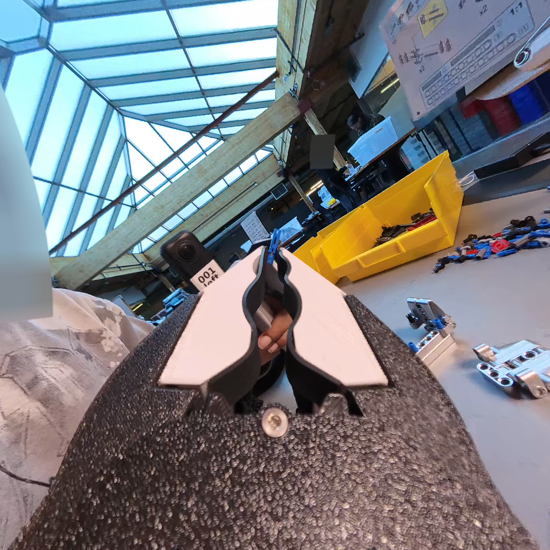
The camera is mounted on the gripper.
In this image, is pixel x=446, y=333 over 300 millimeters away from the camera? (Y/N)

N.

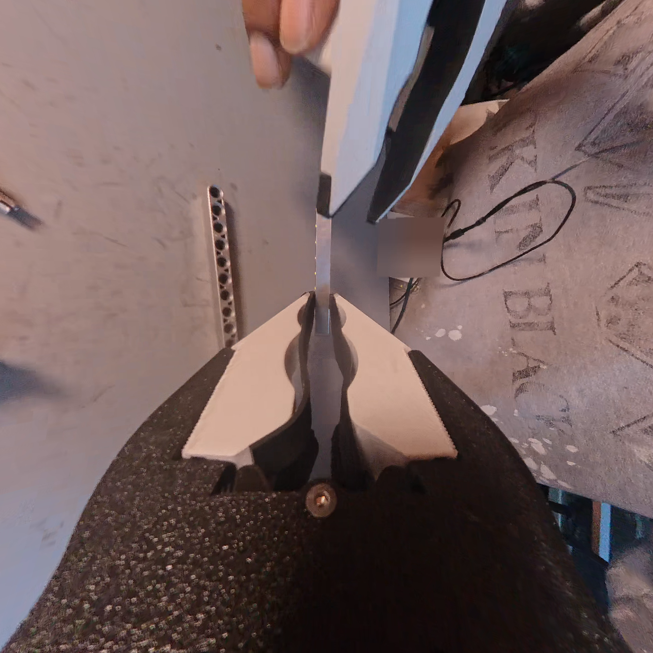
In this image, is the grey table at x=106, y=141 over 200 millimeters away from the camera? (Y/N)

N.

